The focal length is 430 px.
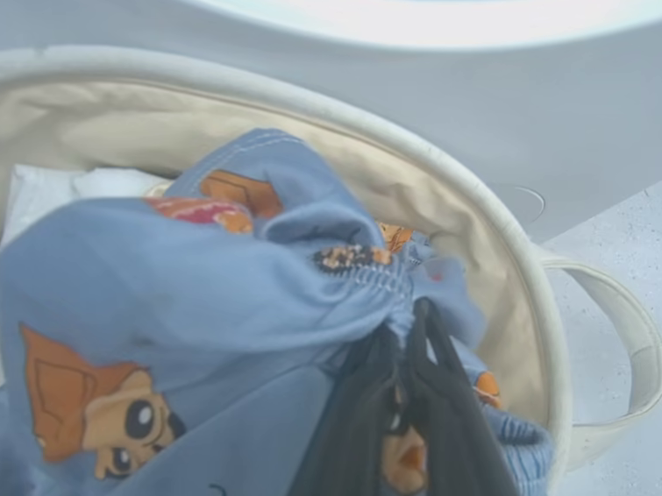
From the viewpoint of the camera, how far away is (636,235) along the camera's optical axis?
52.1 centimetres

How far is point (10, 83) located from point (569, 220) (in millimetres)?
397

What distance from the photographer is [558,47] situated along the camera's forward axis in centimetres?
18.9

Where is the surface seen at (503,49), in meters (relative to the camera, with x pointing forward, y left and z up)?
(0.195, -0.081, 0.094)

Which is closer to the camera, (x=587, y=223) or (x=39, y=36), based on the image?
(x=39, y=36)

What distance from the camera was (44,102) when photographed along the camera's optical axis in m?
0.217

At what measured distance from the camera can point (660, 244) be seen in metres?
0.527

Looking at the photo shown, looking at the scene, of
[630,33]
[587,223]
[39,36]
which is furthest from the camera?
[587,223]

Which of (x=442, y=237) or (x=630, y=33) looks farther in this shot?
(x=442, y=237)

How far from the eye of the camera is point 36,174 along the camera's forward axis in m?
0.252

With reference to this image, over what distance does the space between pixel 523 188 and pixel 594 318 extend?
0.247 meters

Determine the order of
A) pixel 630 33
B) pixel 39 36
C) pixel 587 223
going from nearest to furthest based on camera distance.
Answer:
pixel 630 33 → pixel 39 36 → pixel 587 223

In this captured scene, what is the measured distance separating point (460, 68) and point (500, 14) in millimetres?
30

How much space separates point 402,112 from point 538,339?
5.72 inches

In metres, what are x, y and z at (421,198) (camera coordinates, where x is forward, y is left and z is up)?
(0.246, -0.052, 0.029)

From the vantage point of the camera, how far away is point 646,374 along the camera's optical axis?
242mm

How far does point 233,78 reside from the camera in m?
0.220

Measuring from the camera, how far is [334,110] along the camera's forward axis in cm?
22.8

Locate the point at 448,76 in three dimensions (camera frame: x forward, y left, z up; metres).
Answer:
(0.214, -0.059, 0.087)

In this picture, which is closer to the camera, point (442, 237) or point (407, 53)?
point (407, 53)

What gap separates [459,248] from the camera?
0.810 feet

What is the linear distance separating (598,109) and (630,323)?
141 mm
